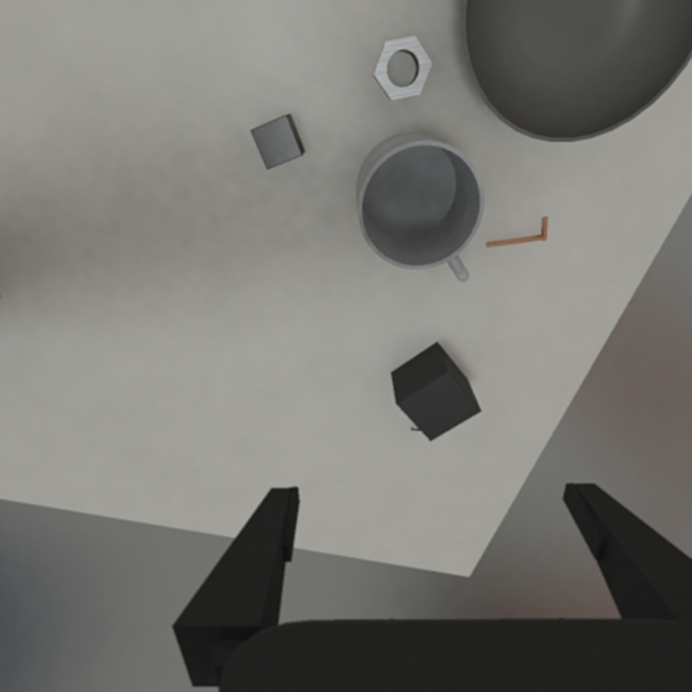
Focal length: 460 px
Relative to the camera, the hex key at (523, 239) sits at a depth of 42.6 cm.
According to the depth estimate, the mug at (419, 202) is 41.1 cm from the camera.
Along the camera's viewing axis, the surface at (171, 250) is 43.6 cm out.
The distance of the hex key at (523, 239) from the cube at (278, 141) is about 23.5 cm.
